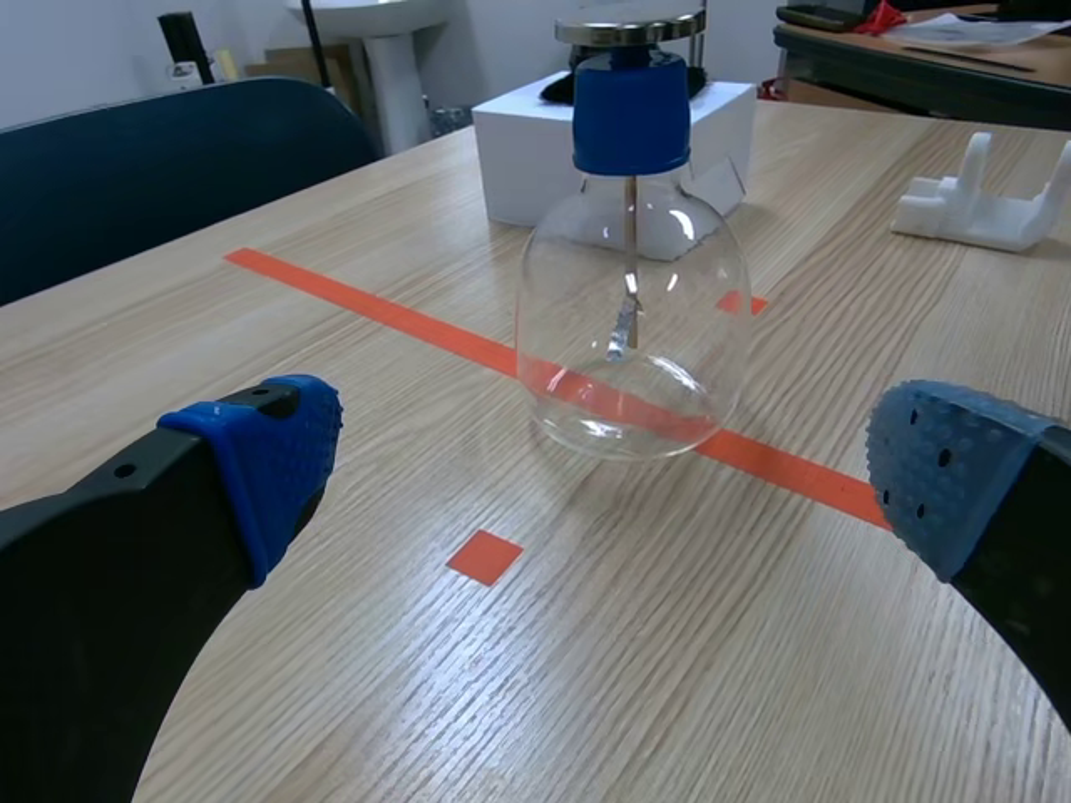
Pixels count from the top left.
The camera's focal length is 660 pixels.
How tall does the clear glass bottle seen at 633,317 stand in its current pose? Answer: 14.8 cm
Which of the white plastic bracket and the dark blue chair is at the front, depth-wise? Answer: The white plastic bracket
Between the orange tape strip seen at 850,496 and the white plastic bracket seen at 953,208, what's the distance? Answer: 25.9 cm
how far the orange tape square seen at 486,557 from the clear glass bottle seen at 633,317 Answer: 9.7 cm
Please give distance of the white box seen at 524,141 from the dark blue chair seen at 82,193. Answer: 34.9 cm
